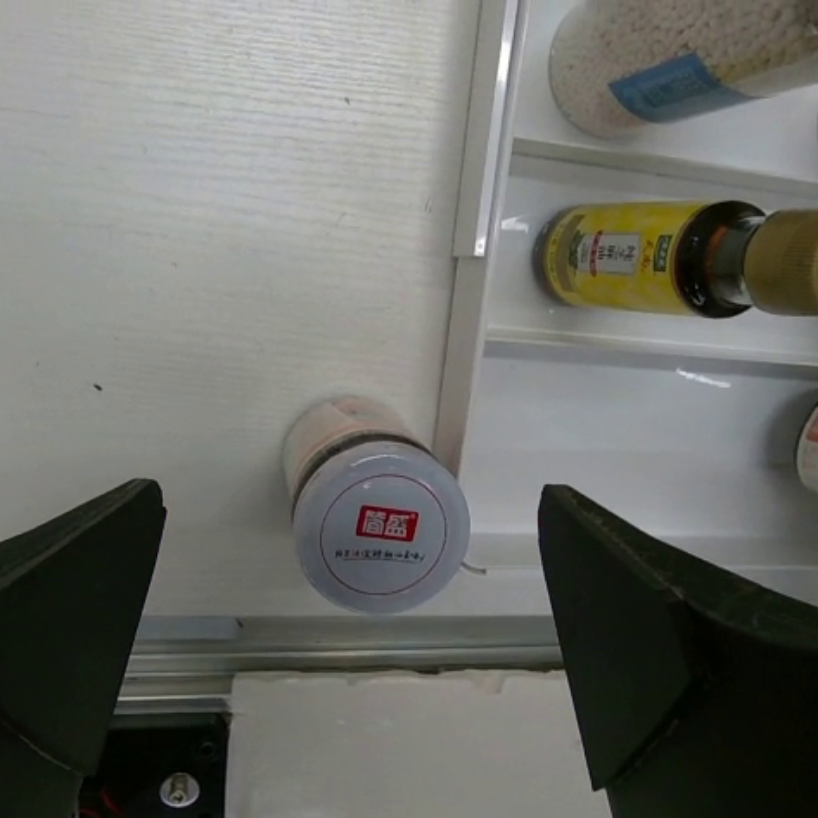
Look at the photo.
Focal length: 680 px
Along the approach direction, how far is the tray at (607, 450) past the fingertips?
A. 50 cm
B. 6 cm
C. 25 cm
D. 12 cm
D
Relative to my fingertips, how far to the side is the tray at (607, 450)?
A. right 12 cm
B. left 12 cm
A
